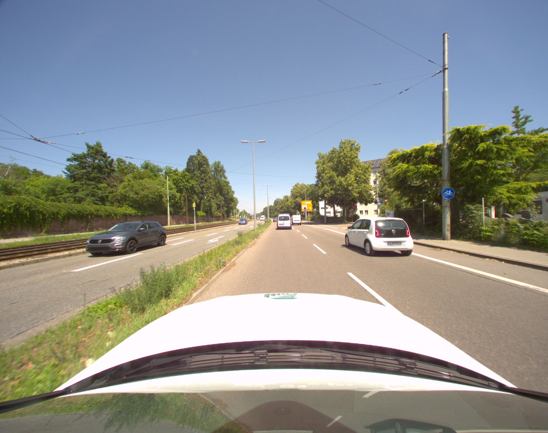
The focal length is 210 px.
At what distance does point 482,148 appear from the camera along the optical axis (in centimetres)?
954

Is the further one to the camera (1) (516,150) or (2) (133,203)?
(2) (133,203)

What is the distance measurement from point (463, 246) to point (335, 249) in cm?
549

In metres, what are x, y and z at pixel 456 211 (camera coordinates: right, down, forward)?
(9.55, -0.21, 10.95)

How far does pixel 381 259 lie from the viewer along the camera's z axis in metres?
7.09

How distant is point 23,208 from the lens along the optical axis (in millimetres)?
18173

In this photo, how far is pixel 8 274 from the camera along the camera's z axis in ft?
20.8

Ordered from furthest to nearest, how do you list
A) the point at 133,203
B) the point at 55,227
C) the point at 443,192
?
the point at 133,203
the point at 55,227
the point at 443,192

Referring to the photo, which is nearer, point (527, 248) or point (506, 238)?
point (527, 248)

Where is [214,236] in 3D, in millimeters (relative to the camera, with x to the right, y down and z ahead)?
(-5421, 1769, 17439)

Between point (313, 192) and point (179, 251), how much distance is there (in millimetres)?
30702

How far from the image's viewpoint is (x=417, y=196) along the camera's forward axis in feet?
46.9

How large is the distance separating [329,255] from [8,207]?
2638cm

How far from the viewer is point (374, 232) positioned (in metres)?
7.46

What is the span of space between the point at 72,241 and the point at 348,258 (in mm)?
20508

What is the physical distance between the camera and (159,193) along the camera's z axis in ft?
120

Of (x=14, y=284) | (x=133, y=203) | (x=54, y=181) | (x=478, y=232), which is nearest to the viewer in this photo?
(x=14, y=284)

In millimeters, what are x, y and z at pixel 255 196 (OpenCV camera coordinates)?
(-2168, -1824, 19650)

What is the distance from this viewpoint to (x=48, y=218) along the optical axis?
66.9 ft

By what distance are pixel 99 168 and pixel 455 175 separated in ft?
190

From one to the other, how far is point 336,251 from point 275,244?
140 inches

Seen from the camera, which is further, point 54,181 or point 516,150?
point 54,181

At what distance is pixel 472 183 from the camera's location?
11.4 meters
